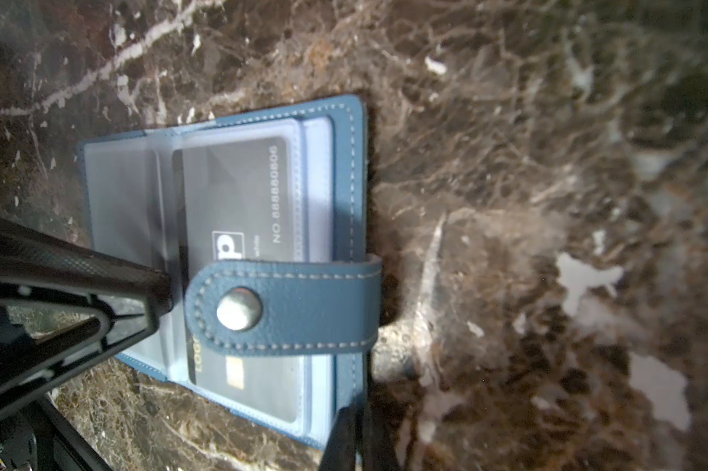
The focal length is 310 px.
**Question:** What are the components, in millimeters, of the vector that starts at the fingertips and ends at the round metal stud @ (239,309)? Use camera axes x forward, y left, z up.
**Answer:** (-27, 25, 38)

